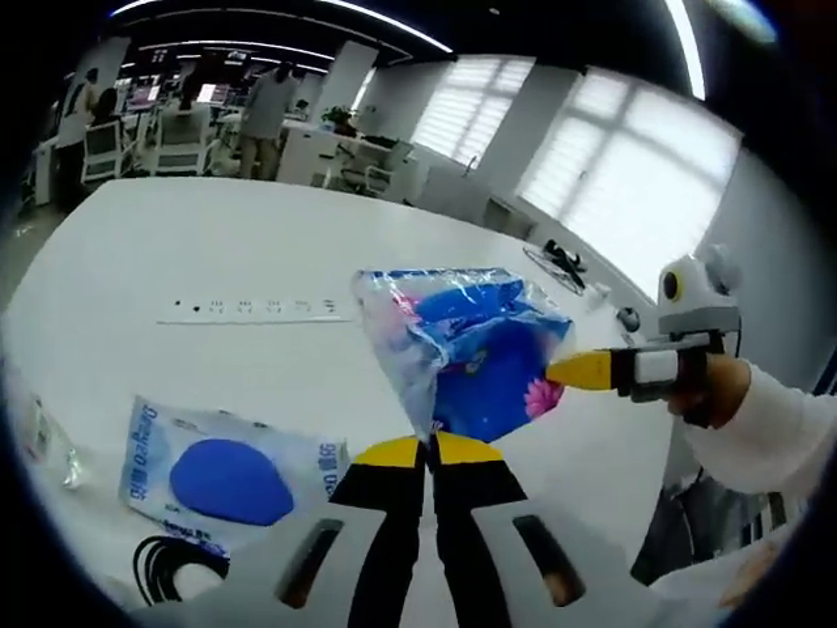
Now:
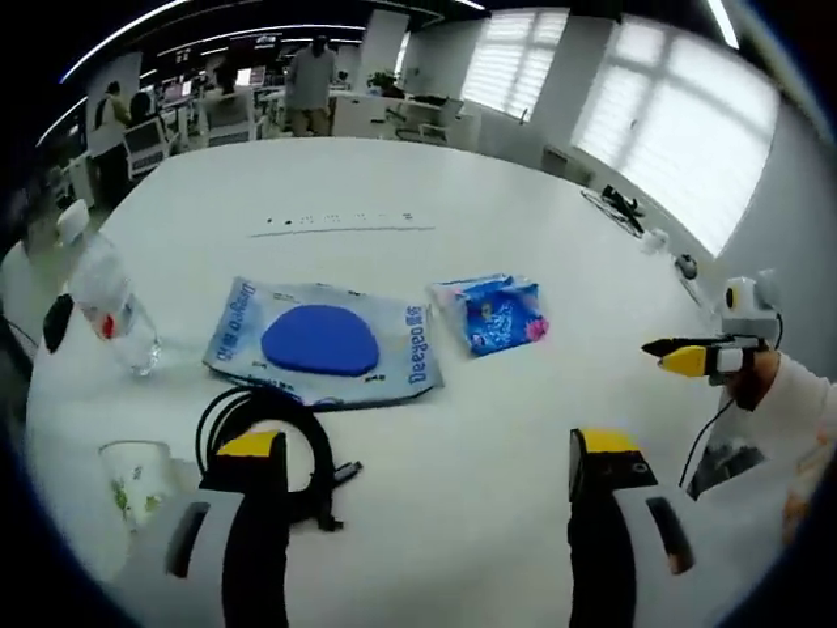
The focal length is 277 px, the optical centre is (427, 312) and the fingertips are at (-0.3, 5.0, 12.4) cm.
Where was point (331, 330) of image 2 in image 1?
[238, 471]
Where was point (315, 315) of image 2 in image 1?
[221, 452]
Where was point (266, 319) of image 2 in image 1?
[172, 453]
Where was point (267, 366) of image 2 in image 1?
[180, 511]
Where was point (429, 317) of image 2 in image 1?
[344, 458]
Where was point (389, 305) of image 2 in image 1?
[298, 441]
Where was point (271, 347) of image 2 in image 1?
[180, 488]
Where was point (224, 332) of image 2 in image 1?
[132, 467]
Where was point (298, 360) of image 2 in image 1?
[209, 506]
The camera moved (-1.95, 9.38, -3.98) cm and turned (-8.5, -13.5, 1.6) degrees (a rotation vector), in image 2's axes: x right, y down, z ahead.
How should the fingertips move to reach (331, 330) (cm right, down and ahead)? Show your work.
Same point in image 1: (238, 471)
Lens distortion: too large to triangulate
Depth by eye ≈ 25.0 cm
Right of the camera ≈ -9.1 cm
Down from the camera ≈ 1.7 cm
Offset = (right, down, depth) - fingertips = (-9.1, 1.7, 25.0) - (-0.3, 5.0, 12.4) = (-8.8, -3.3, 12.6) cm
Between the fingers? no
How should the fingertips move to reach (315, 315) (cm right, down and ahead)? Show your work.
Same point in image 1: (221, 452)
Lens distortion: too large to triangulate
Depth by eye ≈ 25.5 cm
Right of the camera ≈ -10.9 cm
Down from the camera ≈ 0.4 cm
Offset = (right, down, depth) - fingertips = (-10.9, 0.4, 25.5) - (-0.3, 5.0, 12.4) = (-10.6, -4.6, 13.1) cm
Between the fingers? no
